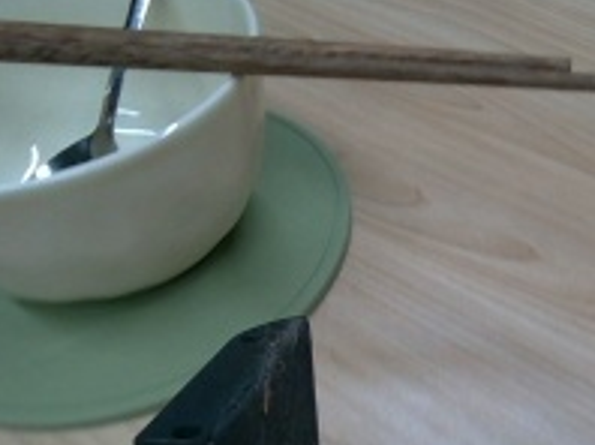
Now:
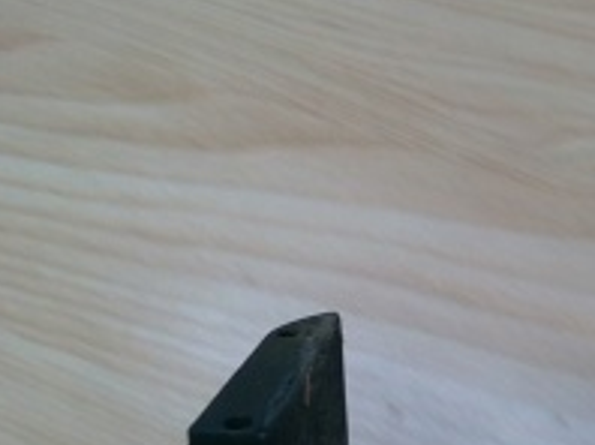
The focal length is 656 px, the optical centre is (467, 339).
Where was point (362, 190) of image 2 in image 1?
out of view
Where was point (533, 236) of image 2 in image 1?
out of view
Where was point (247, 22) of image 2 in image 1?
out of view
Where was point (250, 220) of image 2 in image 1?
out of view
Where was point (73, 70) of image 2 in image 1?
out of view
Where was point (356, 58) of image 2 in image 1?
out of view
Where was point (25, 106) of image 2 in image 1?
out of view
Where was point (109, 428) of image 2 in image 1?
out of view
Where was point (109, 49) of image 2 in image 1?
out of view
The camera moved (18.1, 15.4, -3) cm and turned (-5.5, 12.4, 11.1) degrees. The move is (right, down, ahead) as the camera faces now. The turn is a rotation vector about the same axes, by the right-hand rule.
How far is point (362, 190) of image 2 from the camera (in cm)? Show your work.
In image 1: out of view, so can't triangulate
Depth ≈ 16.3 cm
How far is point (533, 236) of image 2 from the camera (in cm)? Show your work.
In image 1: out of view, so can't triangulate
Depth ≈ 16.0 cm
